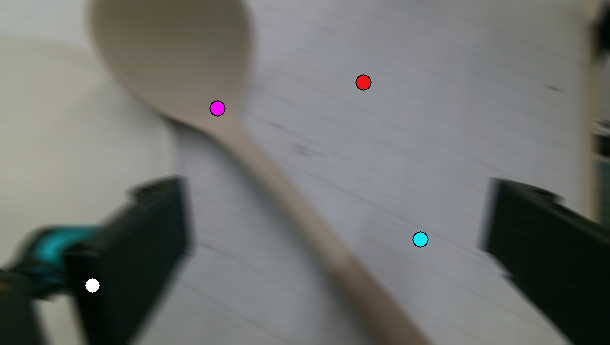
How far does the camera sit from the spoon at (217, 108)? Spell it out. eighteen centimetres
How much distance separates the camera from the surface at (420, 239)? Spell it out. sixteen centimetres
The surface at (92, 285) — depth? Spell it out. five centimetres
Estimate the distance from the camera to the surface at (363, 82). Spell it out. twenty-one centimetres
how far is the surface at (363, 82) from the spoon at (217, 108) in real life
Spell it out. ten centimetres
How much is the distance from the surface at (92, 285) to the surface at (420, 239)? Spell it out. fifteen centimetres
